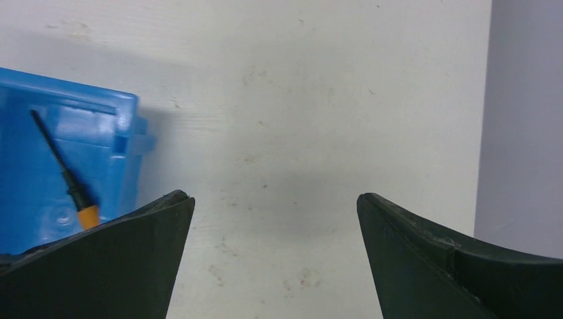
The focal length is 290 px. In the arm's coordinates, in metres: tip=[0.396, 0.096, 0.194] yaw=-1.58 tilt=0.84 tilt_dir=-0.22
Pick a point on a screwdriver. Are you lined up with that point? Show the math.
Screwdriver: pixel (88, 216)
Spot straight below the gripper: (239, 166)
Offset right in the picture ≈ -0.149 m
Offset up in the picture ≈ -0.045 m
Picture right, in the arm's axes = (cos(yaw), sin(yaw)) = (cos(-1.58), sin(-1.58)) = (-0.009, -1.000)
Picture up, in the arm's axes = (-sin(yaw), cos(yaw)) = (1.000, -0.009)
Move = offset right × picture right + offset up × picture up = -0.149 × (-0.009, -1.000) + (-0.045) × (1.000, -0.009) = (-0.044, 0.149) m
Goal = tip + move = (0.396, 0.096) + (-0.044, 0.149) = (0.352, 0.245) m
Length of the move = √((-0.044)² + 0.149²) = 0.155 m
Lined up (within 0.02 m)? 0.155 ≥ 0.02, so no
